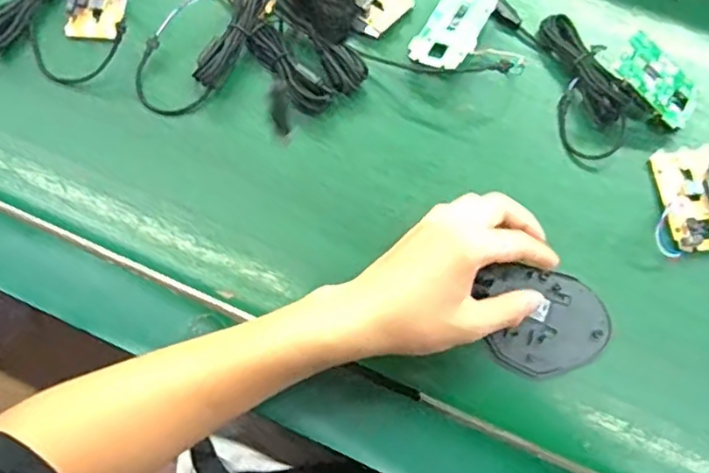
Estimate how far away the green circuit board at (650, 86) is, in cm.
47.4
